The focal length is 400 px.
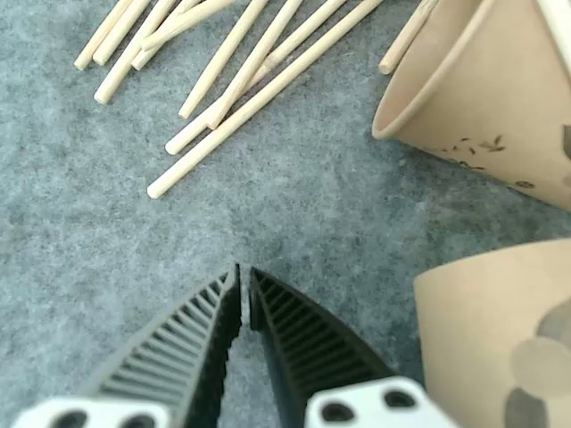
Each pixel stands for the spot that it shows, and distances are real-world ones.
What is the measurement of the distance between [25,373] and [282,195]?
0.364 ft

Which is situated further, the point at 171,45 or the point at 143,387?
the point at 171,45

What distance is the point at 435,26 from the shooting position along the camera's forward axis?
0.516 ft

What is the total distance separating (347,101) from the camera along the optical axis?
15.7 centimetres

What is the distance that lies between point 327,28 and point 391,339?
12.3 cm

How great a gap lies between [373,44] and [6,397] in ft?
0.62

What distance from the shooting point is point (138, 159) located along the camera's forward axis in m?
0.16

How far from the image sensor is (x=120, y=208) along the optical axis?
0.15 metres

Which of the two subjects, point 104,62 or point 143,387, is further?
point 104,62

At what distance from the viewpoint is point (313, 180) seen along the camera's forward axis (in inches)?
5.95

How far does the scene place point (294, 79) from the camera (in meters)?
0.16

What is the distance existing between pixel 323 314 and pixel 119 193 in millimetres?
94

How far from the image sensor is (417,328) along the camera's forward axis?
140mm

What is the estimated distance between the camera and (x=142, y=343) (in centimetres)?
9.2

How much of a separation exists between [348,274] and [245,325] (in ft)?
0.13

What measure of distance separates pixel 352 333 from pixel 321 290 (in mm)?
48

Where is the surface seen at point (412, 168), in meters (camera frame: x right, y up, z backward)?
(0.047, 0.018, -0.150)

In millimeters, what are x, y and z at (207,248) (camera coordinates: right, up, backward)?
(-29, -11, -148)

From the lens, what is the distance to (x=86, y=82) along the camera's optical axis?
0.536 ft

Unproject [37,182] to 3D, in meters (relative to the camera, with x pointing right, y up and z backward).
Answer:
(-0.096, 0.013, -0.156)
